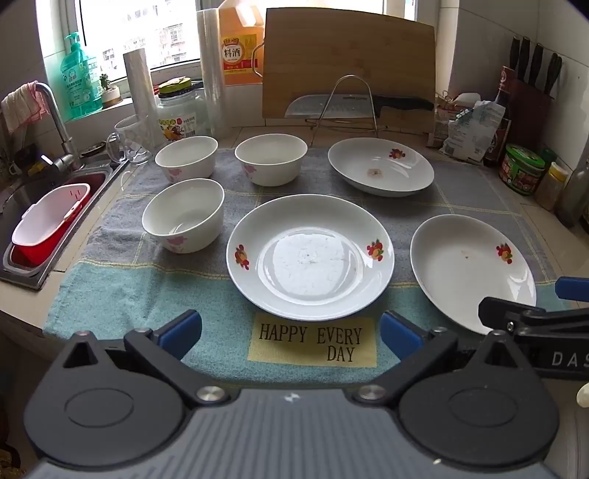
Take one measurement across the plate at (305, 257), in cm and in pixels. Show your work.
Actual size ≈ 17.7 cm
Opposite edges: (226, 257), (393, 257)
Size in the image = 393 − 226 = 167 px
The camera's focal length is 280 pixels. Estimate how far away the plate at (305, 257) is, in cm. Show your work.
Distance = focal length × actual size ÷ size in the image = 280 × 17.7 ÷ 167 = 29.7 cm
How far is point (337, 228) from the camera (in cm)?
33.9
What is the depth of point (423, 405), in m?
0.051
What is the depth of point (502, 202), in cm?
39.9
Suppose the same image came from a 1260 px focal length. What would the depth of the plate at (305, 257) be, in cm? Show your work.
Distance = focal length × actual size ÷ size in the image = 1260 × 17.7 ÷ 167 = 133.5 cm
